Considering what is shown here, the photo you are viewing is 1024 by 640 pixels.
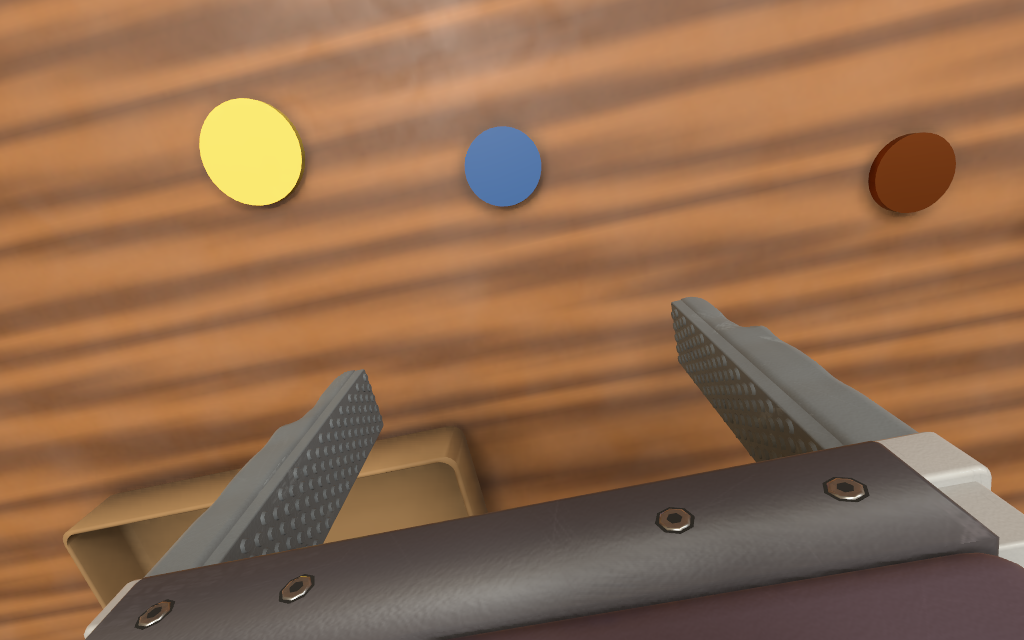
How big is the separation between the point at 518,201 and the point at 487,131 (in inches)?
1.36

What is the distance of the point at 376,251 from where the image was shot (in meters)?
0.258

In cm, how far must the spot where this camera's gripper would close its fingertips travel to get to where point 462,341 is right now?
9.2

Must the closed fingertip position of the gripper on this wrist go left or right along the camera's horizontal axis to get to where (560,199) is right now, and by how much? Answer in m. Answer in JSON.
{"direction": "right", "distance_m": 0.020}

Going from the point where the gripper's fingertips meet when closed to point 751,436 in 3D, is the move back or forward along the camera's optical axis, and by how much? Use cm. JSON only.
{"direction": "back", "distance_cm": 6.3}

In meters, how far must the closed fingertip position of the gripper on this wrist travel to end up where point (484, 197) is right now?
0.097

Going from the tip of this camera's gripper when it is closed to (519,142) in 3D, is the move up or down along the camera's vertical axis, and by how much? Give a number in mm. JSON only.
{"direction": "up", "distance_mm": 99}

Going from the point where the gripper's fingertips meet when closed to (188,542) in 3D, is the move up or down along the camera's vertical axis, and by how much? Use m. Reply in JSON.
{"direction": "down", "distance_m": 0.029}

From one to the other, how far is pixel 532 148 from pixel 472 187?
0.109ft

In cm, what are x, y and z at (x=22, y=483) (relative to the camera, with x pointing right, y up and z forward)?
(-29.1, -9.7, 30.5)

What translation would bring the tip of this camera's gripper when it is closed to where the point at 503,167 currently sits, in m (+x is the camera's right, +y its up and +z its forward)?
(-0.007, 0.088, 0.055)

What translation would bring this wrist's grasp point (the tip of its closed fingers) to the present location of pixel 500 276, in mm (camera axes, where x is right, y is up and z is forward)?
(-9, 39, 76)

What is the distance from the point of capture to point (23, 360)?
0.280 metres

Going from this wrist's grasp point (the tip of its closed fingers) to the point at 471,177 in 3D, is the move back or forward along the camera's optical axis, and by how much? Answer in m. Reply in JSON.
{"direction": "forward", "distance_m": 0.057}

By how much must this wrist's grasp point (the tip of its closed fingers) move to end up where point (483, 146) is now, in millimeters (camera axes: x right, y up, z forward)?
(-16, 97, 53)

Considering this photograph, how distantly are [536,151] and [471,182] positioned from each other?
0.110 feet

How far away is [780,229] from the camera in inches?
9.91

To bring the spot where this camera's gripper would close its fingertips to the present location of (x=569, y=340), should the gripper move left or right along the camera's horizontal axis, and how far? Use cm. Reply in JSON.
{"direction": "right", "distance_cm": 2.7}

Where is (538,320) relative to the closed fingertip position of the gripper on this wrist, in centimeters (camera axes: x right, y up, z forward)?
(1.1, 1.6, 8.3)

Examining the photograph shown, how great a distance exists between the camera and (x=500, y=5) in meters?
0.224
